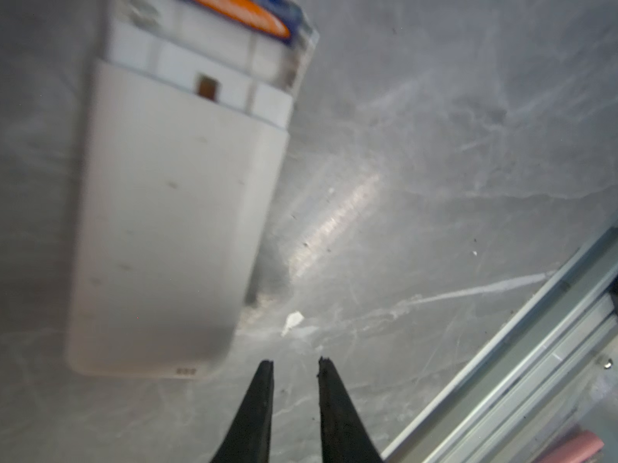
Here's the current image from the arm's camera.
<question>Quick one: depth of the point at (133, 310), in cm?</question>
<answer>8.3</answer>
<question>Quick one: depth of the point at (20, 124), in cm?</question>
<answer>7.2</answer>
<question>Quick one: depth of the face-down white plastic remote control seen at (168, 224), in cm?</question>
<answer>7.9</answer>
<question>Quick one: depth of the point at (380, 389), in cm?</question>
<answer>15.9</answer>
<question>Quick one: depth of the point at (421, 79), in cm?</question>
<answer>10.7</answer>
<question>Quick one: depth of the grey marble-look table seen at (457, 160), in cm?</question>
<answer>12.5</answer>
